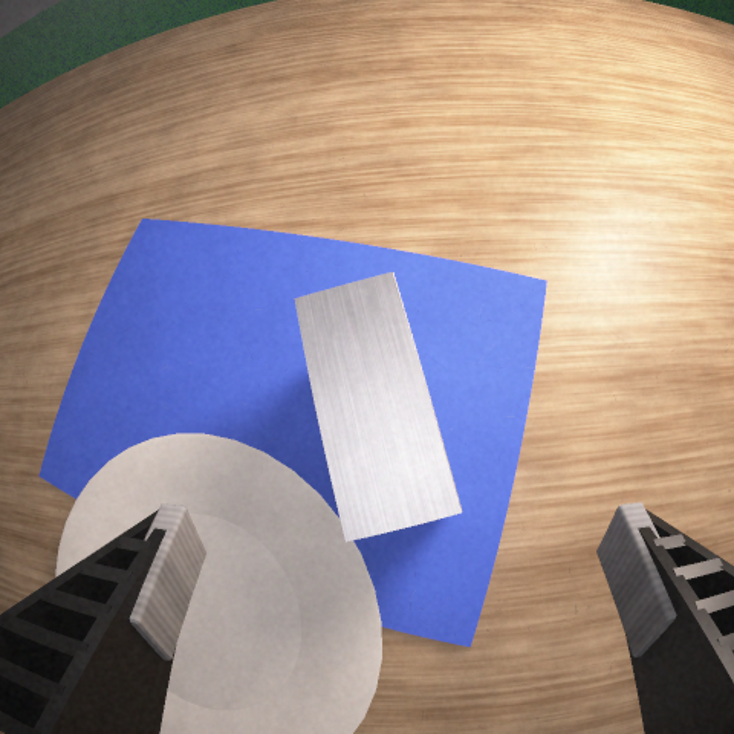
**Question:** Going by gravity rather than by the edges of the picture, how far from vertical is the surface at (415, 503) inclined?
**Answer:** Approx. 90 degrees.

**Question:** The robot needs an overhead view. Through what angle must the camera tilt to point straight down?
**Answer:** Approx. 20 degrees.

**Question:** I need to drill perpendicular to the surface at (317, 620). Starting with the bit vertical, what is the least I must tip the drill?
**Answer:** Approx. 18 degrees.

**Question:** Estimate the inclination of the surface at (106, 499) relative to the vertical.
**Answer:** Approx. 70 degrees.

